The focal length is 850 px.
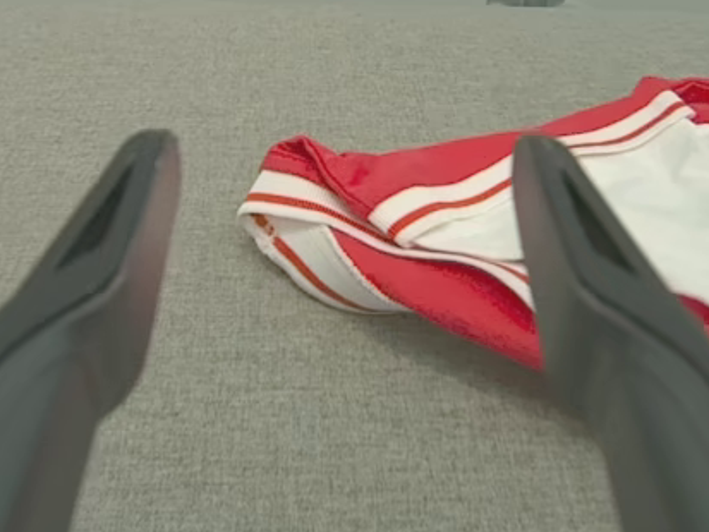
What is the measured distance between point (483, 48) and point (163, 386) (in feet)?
0.827

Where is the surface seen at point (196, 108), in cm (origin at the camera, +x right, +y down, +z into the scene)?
(-6.9, -6.9, 35.7)

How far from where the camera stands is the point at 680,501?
7.0cm

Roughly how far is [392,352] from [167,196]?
6.70 inches

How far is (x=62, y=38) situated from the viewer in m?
0.414

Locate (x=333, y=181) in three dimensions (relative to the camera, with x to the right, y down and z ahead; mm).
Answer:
(-7, -28, 275)

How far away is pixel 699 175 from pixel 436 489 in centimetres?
15.8

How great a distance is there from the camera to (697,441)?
7.2 cm

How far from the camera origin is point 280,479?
0.755ft

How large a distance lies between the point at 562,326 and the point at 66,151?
28.2 centimetres

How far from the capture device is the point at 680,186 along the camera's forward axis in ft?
1.004

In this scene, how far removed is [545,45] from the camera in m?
0.422

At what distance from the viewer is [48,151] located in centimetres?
33.0

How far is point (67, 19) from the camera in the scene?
434mm

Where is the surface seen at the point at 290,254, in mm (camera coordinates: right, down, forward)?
(-20, -4, 273)

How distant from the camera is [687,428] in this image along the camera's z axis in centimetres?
7.3

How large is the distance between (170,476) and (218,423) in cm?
1.9
